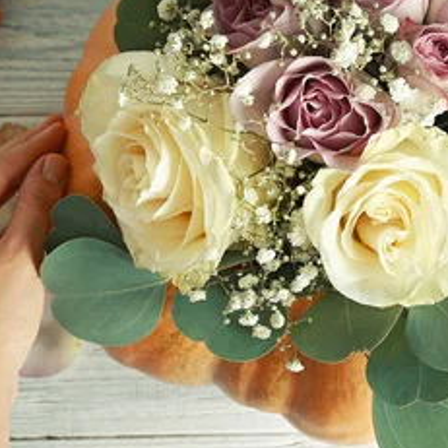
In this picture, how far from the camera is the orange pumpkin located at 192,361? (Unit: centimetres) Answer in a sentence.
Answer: The distance from the camera to the orange pumpkin located at 192,361 is 85.0 centimetres.
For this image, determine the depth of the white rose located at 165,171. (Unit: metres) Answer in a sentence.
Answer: The depth of the white rose located at 165,171 is 0.676 metres.
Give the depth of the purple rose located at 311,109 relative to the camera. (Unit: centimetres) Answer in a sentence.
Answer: The purple rose located at 311,109 sits 68.4 centimetres from the camera.
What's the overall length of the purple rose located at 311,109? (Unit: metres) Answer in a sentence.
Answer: At its longest, the purple rose located at 311,109 measures roughly 0.075 metres.
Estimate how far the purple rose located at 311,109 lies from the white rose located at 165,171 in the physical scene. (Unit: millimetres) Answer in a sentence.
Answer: A string stretched from the white rose located at 165,171 to the purple rose located at 311,109 would measure 74 millimetres.
